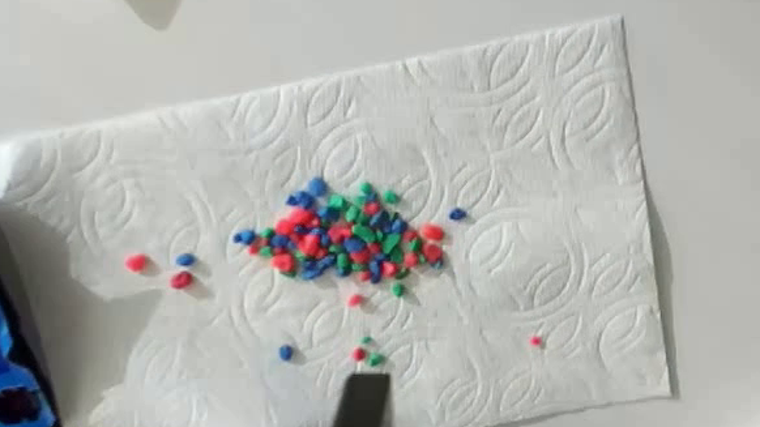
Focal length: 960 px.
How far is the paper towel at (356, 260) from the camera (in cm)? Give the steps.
Actual size ≈ 28.6 cm
Endpoints: (36, 320), (649, 206)
Apparent size = sqrt((649 - 36)^2 + (320 - 206)^2) = 624 px
Depth = focal length * actual size / apparent size = 960 * 28.6 / 624 = 44.0 cm
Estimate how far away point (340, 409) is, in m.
0.141
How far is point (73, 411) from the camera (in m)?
0.444
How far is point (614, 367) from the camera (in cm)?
46.0
